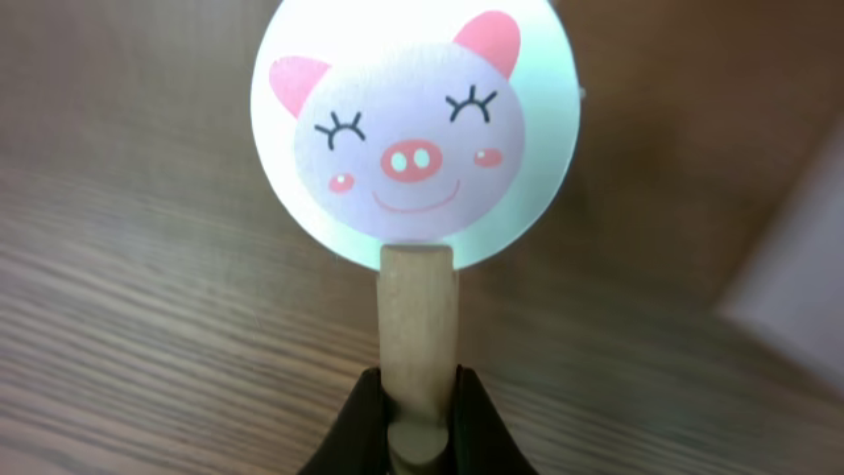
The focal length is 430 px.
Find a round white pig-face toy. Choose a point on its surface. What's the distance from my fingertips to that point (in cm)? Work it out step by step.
Where the fingertips would meet: at (418, 390), depth ≈ 9.5 cm
Round white pig-face toy: at (402, 153), depth ≈ 7.3 cm
Ahead = object depth - fingertip depth = 7.3 - 9.5 = -2.2 cm
Right of the fingertips ≈ -0.2 cm
Down from the fingertips ≈ -4.8 cm
Straight-line distance = sqrt(ahead^2 + right^2 + down^2) = sqrt((-2.2)^2 + (-0.2)^2 + (-4.8)^2) = 5.3 cm
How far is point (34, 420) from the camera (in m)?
0.186
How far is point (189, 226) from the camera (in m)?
0.157
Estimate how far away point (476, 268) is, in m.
0.166
